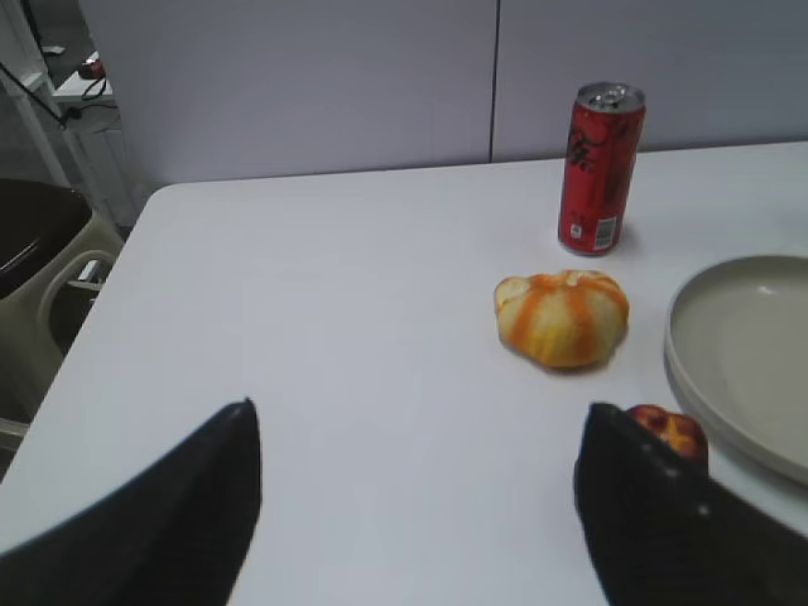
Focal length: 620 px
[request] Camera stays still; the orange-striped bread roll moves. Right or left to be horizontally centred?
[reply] Left
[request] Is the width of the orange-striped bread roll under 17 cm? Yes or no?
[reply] Yes
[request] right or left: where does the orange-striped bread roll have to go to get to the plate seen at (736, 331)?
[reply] Right
